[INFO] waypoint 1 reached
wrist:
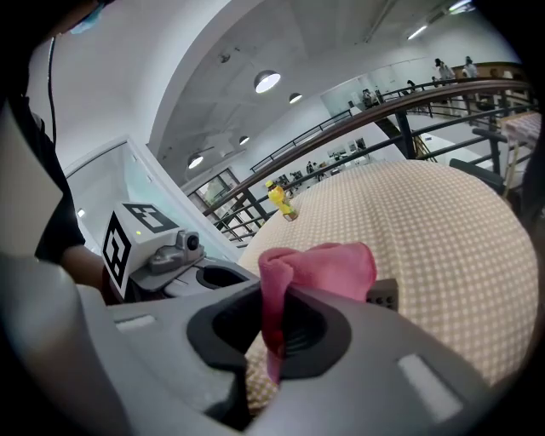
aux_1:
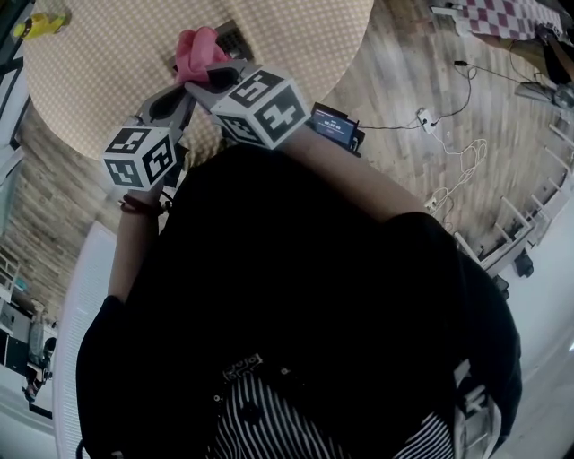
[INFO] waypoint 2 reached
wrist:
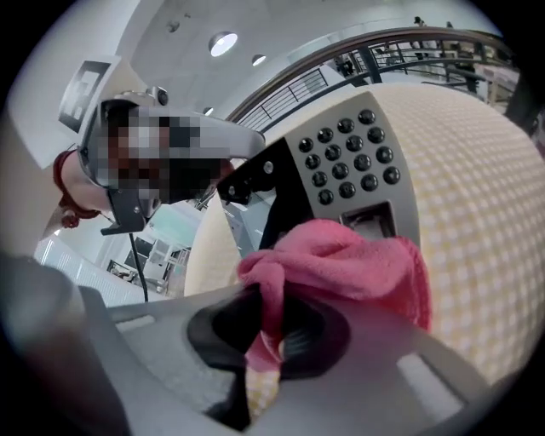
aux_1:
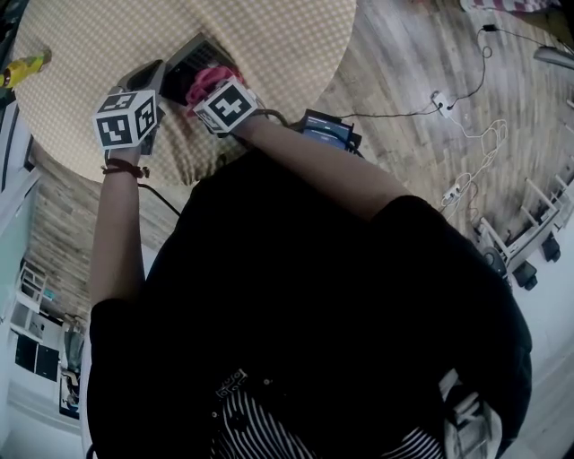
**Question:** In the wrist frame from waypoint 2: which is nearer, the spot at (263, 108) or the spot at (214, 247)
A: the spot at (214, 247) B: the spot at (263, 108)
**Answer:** A

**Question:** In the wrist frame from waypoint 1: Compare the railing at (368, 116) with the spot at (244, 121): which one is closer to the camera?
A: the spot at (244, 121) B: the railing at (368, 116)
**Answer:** B

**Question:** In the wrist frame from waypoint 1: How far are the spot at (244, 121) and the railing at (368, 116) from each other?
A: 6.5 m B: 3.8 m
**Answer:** A

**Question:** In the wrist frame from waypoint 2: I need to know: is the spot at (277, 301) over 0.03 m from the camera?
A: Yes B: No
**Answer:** A

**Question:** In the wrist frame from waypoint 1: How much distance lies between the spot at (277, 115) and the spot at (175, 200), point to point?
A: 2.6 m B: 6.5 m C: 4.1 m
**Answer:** B

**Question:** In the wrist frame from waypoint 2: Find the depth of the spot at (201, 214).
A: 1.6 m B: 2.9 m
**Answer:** A

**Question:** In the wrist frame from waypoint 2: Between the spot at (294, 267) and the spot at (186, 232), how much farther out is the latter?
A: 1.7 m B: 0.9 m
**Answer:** A

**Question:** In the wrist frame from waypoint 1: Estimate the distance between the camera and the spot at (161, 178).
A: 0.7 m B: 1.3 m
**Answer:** B

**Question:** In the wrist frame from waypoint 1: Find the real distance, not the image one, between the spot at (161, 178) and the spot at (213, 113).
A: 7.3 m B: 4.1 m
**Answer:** B

